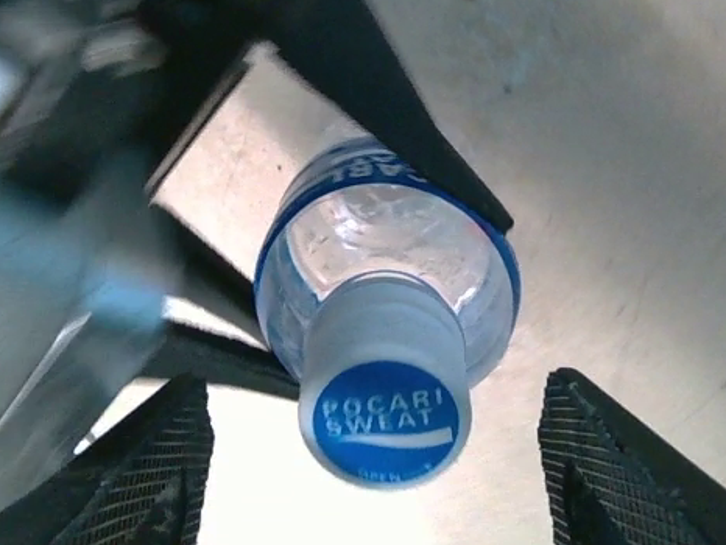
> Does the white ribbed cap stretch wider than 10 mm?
Yes.
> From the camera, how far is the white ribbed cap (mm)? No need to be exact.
104 mm.
